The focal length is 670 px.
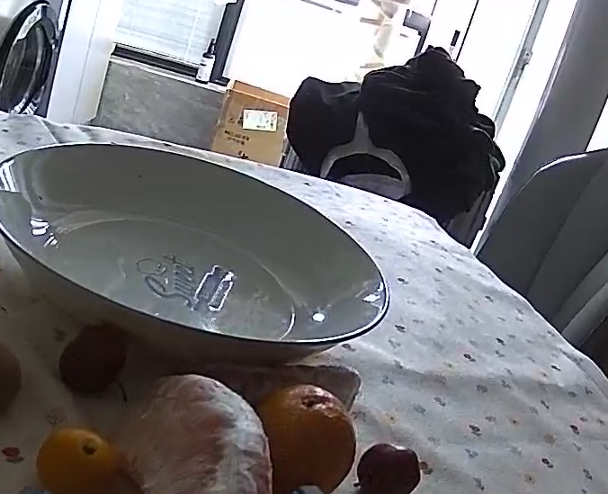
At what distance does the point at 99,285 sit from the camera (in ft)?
0.975

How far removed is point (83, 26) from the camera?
2.248 metres

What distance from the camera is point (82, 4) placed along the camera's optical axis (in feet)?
7.048

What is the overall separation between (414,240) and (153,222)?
24.2 cm

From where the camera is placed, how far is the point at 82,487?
0.182 m

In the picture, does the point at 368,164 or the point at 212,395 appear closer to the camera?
the point at 212,395

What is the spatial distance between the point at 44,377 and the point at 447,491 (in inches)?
6.82

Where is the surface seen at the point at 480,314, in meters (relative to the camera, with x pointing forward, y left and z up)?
(0.463, -0.126, -0.044)

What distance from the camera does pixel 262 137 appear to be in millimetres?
2526

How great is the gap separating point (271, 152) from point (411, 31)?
27.67 inches

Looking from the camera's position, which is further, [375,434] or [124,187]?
[124,187]

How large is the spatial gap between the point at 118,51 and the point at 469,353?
2.700 meters

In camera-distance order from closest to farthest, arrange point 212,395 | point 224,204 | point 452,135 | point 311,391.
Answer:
point 212,395 < point 311,391 < point 224,204 < point 452,135

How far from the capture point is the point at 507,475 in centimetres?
29.6

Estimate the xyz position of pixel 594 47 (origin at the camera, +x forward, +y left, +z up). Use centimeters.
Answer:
(126.6, -61.9, 42.6)

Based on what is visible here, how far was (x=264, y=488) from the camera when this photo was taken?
0.557 ft

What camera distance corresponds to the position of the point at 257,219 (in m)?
0.401

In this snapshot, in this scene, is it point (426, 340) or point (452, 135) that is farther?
point (452, 135)

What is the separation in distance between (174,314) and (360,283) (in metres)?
0.101

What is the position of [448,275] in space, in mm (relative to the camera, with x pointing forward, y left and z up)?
(499, -110, -20)

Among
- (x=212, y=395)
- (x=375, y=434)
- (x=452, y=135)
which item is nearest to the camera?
(x=212, y=395)

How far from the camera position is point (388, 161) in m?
1.304

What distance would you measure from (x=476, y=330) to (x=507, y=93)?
4.430ft
